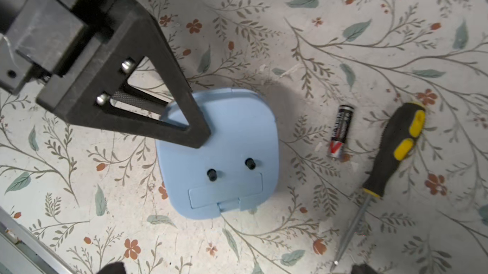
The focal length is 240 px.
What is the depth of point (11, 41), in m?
0.097
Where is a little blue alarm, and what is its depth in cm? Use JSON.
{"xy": [222, 158], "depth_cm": 17.3}
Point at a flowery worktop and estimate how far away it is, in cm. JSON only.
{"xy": [460, 263], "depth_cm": 20.1}
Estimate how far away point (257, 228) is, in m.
0.225
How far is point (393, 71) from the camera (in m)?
0.231
